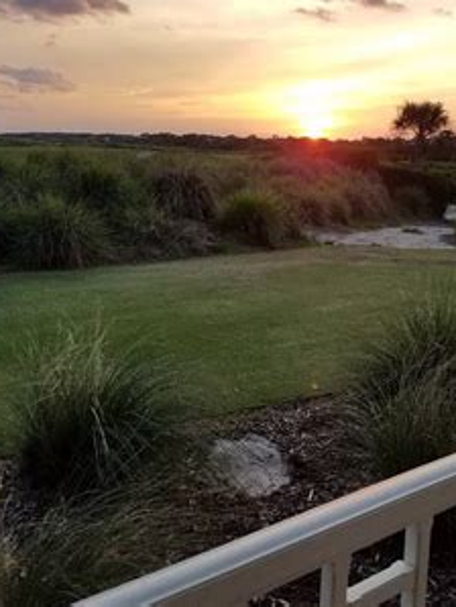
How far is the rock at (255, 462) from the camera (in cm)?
258.4
